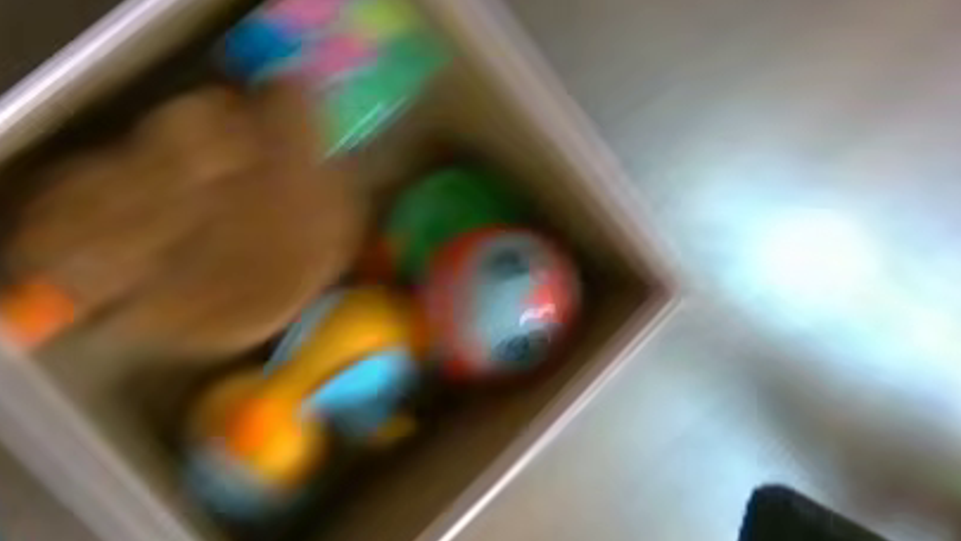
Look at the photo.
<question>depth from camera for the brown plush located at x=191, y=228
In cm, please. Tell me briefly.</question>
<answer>Somewhere near 24.6 centimeters.</answer>
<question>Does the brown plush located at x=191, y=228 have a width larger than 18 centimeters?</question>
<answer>No</answer>
